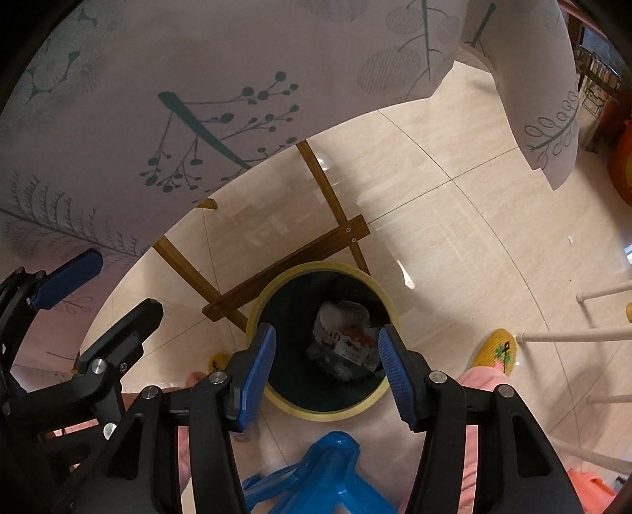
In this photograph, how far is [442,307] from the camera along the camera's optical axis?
0.58 m

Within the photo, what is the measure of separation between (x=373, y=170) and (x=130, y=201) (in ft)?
2.45

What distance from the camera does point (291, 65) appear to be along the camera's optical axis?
8.0cm

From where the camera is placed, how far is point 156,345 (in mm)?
777

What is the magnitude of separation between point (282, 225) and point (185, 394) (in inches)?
29.25

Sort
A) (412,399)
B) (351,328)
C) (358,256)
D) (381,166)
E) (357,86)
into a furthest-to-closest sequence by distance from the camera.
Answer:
(381,166)
(358,256)
(351,328)
(357,86)
(412,399)

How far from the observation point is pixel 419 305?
23.42 inches

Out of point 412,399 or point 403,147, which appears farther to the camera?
point 403,147

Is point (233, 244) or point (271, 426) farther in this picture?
point (233, 244)

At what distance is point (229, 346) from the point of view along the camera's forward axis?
68.6 centimetres

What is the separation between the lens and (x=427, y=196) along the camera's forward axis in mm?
665

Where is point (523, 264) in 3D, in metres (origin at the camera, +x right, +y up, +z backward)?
(0.588, 0.018, -0.539)

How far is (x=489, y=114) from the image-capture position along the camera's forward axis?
68.4 cm

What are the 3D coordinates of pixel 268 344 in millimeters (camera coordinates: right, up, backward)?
(-25, -32, -100)

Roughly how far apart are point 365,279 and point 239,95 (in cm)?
32.4

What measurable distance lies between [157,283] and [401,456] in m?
1.08

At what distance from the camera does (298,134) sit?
0.12 metres

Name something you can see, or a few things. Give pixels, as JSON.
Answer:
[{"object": "bin", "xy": [320, 411]}]
